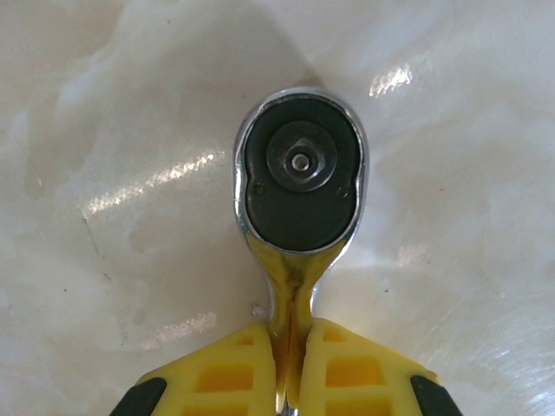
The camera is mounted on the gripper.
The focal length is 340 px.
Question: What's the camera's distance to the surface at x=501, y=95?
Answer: 73 millimeters.

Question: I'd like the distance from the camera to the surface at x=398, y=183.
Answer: 80 millimeters.

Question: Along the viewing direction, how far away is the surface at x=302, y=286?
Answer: 75 millimeters.

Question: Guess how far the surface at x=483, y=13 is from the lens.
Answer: 69 millimeters.

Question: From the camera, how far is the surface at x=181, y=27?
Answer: 73 millimeters.

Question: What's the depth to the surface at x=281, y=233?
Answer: 71 millimeters.

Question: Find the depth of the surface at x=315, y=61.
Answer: 73 millimeters.

